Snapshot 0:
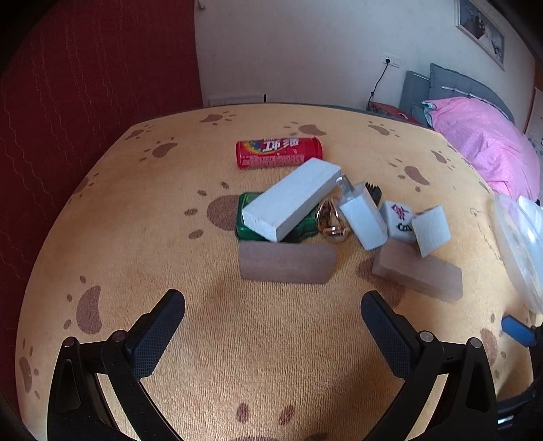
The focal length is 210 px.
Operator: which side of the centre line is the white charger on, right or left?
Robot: right
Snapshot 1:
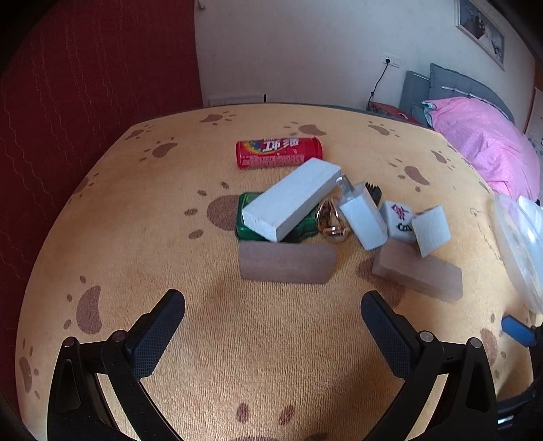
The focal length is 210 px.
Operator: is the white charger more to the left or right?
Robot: right
